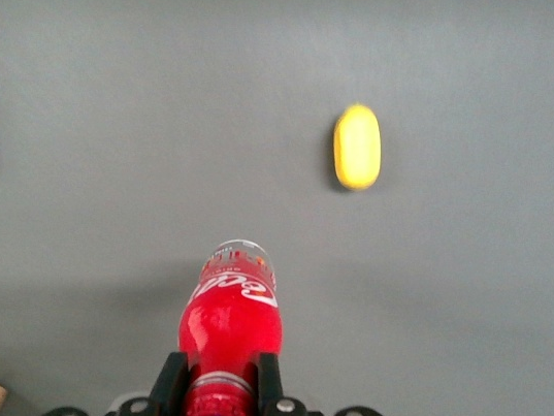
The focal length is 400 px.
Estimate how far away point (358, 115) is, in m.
0.42
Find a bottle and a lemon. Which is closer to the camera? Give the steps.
Bottle: pixel (228, 331), depth: about 15.5 cm
Lemon: pixel (358, 147), depth: about 41.9 cm
Comparison: 15.5 < 41.9
Answer: bottle
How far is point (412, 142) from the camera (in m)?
0.46
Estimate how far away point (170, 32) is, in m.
0.44
